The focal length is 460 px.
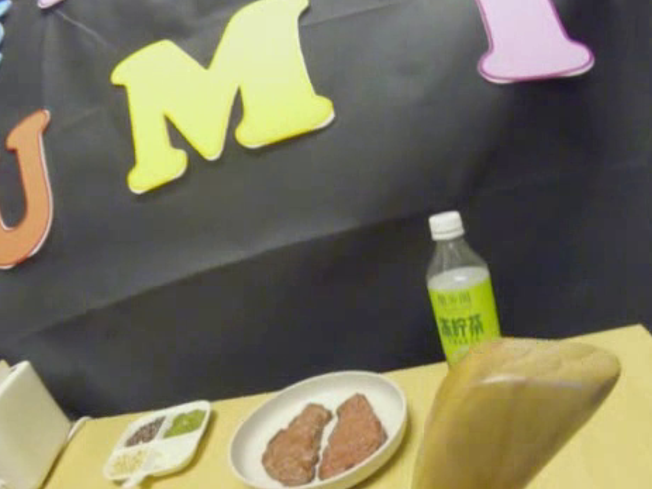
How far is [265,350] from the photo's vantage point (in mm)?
697

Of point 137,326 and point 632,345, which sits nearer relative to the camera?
point 632,345

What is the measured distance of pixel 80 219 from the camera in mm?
716

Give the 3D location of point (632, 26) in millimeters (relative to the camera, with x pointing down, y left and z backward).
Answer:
(-421, -407, -502)

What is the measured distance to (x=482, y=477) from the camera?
0.242 feet

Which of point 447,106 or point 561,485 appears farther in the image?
point 447,106

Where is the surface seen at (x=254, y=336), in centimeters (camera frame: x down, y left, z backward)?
(15.6, 11.6, -69.6)

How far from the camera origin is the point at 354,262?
649mm

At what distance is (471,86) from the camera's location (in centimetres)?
57.8

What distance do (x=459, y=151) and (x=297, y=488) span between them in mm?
504

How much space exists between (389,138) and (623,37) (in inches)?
15.67

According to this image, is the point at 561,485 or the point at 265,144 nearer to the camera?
the point at 561,485

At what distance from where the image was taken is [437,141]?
1.969 ft

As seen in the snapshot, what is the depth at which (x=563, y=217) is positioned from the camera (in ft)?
1.891

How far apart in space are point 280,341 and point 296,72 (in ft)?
1.509

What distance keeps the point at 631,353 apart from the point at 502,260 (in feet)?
0.811

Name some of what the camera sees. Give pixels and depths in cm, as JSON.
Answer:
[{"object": "wooden spoon", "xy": [492, 455], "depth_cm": 7.2}]

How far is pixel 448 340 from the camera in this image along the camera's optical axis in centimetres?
41.9
